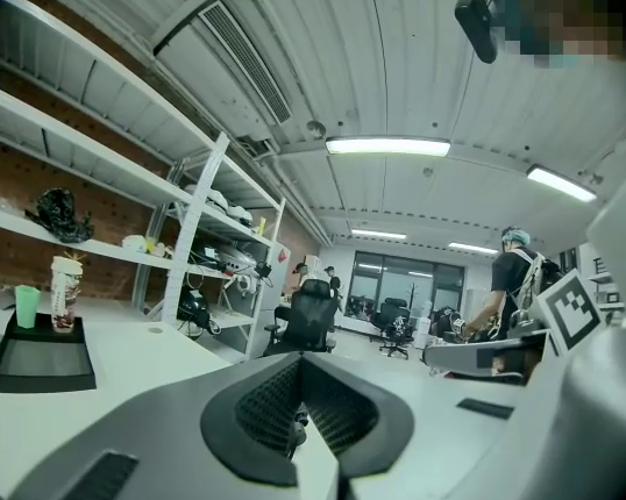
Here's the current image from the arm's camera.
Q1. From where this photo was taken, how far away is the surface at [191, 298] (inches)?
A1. Somewhere near 43.1 in.

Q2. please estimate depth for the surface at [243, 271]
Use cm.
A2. Roughly 147.5 cm.

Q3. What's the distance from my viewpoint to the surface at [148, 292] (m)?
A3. Roughly 1.132 m.

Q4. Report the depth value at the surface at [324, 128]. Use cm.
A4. About 149.1 cm from the camera.

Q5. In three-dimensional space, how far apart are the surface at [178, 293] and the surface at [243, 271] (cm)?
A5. Looks like 62.7 cm.

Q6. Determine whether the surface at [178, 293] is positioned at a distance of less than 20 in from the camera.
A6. no

